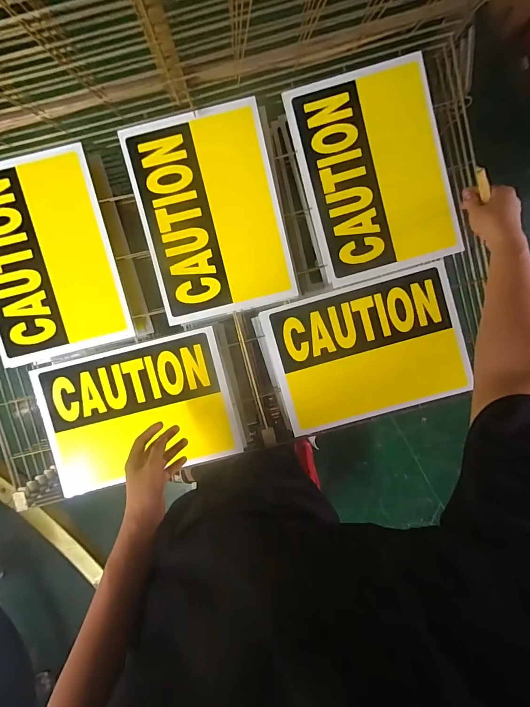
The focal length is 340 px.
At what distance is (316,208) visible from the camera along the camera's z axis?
2.082ft

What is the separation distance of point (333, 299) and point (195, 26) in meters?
0.435

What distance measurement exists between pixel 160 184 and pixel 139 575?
0.613 meters

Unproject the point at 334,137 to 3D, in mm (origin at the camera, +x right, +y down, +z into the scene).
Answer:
(125, -387, 617)

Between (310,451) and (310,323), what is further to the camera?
(310,451)

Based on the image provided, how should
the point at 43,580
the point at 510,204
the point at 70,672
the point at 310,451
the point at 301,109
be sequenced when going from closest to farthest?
the point at 70,672 → the point at 510,204 → the point at 301,109 → the point at 310,451 → the point at 43,580

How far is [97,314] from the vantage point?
2.096ft

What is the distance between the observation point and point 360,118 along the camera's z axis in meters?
0.609

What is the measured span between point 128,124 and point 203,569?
70.2 centimetres

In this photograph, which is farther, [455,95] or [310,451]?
[310,451]

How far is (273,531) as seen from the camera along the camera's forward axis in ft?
1.532

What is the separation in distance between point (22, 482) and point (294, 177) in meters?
0.817

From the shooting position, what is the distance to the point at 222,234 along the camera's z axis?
632 millimetres

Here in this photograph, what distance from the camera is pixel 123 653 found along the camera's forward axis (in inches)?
14.97

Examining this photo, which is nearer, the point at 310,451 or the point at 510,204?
the point at 510,204

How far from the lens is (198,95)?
57.0cm

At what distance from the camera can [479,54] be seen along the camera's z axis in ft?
3.552

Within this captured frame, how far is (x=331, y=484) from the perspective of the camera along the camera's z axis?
4.792 ft

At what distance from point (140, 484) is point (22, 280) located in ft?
1.462

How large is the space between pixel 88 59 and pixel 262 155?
28.0 centimetres

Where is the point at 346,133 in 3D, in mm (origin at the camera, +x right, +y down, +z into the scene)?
(145, -392, 612)

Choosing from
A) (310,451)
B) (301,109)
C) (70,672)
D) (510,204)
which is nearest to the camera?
(70,672)

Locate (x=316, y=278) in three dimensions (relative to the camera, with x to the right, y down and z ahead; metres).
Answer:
(0.109, -0.158, 0.729)
